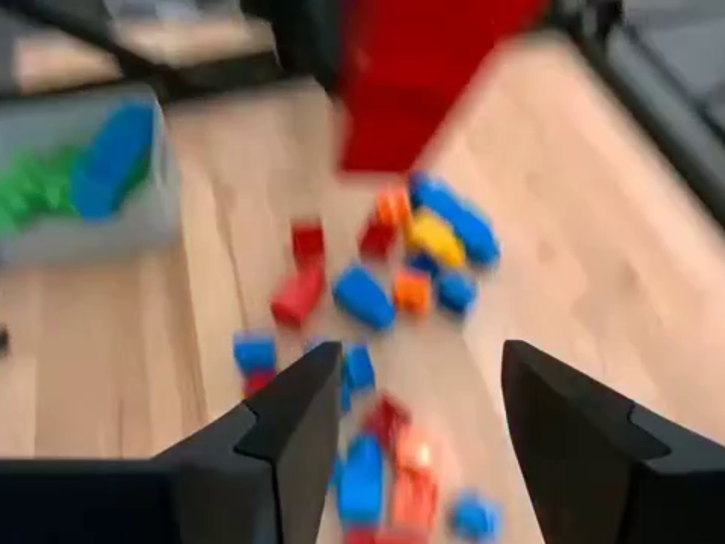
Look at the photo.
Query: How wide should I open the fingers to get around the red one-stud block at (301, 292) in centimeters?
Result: 3.4 cm
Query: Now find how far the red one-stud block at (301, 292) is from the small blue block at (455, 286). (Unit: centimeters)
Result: 13.7 cm
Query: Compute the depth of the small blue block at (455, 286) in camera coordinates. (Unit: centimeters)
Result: 43.7 cm
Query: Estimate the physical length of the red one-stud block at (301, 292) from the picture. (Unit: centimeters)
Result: 6.5 cm
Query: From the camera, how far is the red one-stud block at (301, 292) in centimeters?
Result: 43.5 cm
